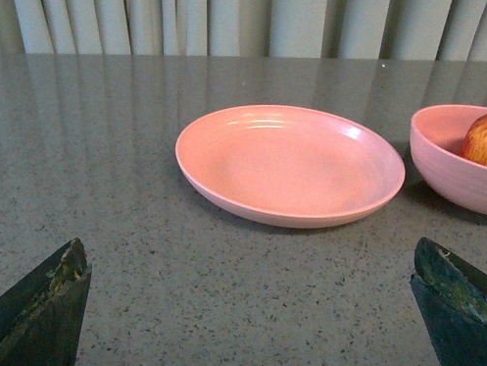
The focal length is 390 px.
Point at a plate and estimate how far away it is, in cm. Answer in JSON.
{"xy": [287, 167], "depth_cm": 35.3}
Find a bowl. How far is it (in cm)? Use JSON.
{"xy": [468, 180], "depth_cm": 26.5}
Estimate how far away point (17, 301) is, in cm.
7.4
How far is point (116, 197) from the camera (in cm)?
31.7
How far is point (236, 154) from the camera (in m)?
0.368
